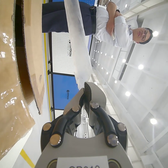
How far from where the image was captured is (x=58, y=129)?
0.06 m

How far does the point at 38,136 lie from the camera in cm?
210.0

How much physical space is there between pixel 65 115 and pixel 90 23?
87.8cm

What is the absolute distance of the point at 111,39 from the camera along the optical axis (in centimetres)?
77.5

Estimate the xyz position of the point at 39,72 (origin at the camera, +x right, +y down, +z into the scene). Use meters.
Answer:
(-0.110, -0.026, 0.193)

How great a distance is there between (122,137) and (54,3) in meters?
1.04

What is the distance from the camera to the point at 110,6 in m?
0.66

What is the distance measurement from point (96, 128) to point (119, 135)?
25mm

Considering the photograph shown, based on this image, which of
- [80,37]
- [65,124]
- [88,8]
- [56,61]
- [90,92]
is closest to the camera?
[65,124]

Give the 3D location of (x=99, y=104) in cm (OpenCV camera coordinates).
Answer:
(1.8, 2.6, 9.0)

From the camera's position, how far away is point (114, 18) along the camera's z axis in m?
0.67

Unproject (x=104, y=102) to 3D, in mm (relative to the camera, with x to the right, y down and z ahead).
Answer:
(24, 24, 92)

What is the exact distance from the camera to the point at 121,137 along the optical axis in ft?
0.20

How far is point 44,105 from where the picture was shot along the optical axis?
2413 mm

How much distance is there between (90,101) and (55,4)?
0.98 meters

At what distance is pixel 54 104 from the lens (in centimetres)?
293.4

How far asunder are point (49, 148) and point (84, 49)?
13.4cm

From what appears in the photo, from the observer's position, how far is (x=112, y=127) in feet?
0.21

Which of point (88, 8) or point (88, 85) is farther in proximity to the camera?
point (88, 8)

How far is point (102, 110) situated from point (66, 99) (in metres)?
2.91

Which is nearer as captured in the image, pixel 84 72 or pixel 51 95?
pixel 84 72

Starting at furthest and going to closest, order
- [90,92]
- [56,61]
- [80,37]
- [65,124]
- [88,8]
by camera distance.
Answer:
[56,61], [88,8], [80,37], [90,92], [65,124]

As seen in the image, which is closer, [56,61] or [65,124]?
[65,124]
